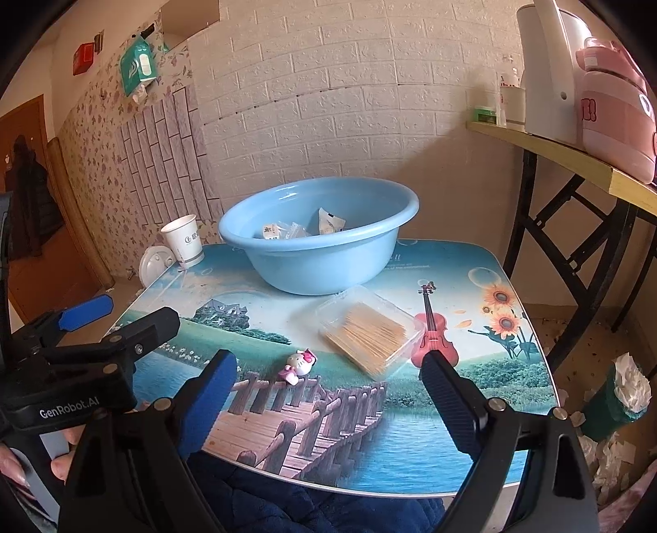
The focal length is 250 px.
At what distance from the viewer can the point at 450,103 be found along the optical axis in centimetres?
50.8

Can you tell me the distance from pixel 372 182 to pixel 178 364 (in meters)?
0.372

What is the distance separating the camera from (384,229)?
22.2 cm

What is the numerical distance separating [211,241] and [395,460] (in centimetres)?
112.2

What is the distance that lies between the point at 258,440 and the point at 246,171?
85.6cm

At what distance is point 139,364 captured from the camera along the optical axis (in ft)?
0.757

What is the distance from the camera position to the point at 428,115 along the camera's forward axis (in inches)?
21.72

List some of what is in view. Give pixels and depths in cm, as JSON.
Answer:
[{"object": "blue bowl", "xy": [316, 238], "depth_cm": 21.1}, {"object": "small pink toy cat", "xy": [299, 365], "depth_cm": 19.9}]

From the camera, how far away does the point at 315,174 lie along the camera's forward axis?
756 mm

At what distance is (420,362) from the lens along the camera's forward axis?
207 millimetres

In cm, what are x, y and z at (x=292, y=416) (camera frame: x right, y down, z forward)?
(-2.9, 10.8, 17.9)

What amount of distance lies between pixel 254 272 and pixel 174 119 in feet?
2.869

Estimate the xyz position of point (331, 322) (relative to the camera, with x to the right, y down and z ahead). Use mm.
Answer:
(3, 43, 261)

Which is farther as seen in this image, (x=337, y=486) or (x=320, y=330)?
(x=320, y=330)

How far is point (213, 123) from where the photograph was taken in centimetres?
70.1

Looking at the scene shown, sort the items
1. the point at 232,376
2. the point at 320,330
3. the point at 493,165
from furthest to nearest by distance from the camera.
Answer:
the point at 493,165 → the point at 320,330 → the point at 232,376

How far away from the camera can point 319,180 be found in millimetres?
409

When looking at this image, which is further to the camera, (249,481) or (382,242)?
(382,242)
